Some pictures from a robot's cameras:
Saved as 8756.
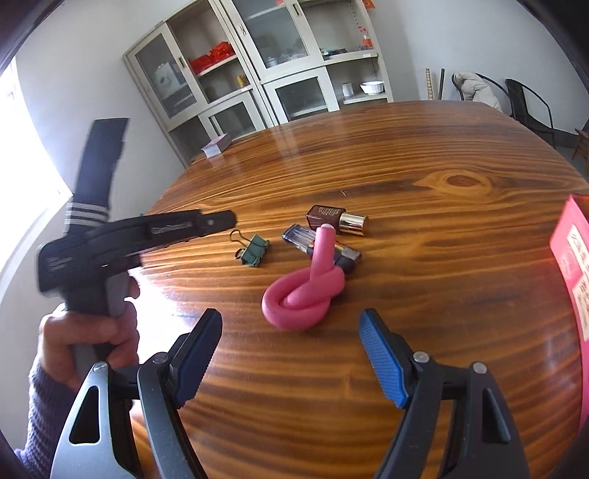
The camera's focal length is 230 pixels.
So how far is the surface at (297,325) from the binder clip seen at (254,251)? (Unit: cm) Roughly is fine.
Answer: 10 cm
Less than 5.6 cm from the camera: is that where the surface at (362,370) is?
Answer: no
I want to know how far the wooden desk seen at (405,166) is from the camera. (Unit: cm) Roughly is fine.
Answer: 26 cm
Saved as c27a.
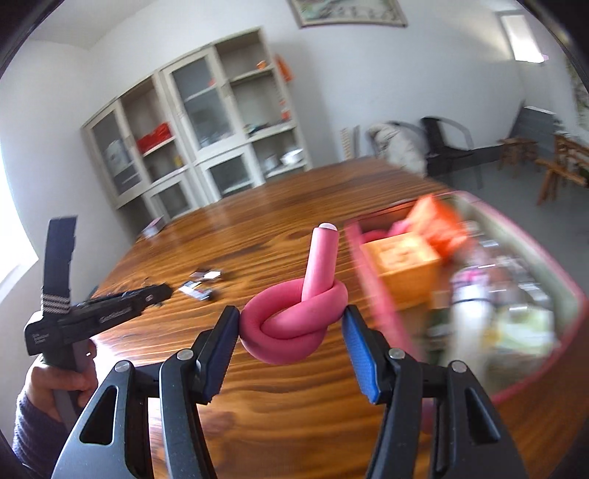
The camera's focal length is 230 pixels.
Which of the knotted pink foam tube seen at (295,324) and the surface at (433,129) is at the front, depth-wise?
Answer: the knotted pink foam tube seen at (295,324)
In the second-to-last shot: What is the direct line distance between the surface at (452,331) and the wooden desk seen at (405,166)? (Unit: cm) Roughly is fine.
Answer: 22 cm
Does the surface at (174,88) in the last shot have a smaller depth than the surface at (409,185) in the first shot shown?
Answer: no
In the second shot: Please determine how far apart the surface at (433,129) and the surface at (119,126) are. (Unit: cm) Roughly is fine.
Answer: 283 cm
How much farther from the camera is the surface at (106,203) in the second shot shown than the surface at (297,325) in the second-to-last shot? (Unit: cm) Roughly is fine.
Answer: 126 cm
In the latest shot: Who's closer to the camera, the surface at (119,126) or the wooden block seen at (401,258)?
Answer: the wooden block seen at (401,258)
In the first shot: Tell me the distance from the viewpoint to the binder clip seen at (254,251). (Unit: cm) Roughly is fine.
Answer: 22 cm
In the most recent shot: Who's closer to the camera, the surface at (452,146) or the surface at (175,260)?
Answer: the surface at (175,260)
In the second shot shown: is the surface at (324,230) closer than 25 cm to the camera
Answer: yes
